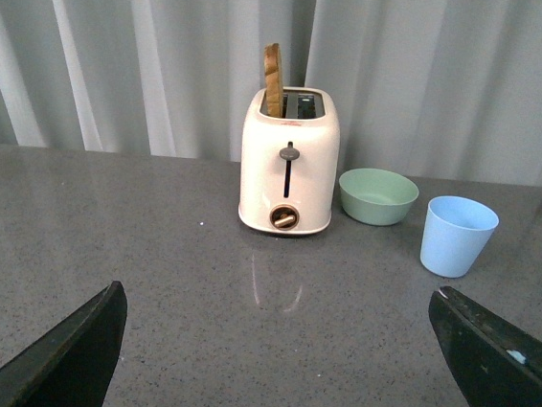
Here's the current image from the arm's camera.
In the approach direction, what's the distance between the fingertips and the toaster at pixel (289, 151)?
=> 352 mm.
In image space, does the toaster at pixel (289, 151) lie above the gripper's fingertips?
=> Yes.
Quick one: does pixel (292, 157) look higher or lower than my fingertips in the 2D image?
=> Higher.
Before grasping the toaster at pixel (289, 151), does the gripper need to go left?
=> No.
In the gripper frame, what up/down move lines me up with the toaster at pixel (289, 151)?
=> Down 90 mm.
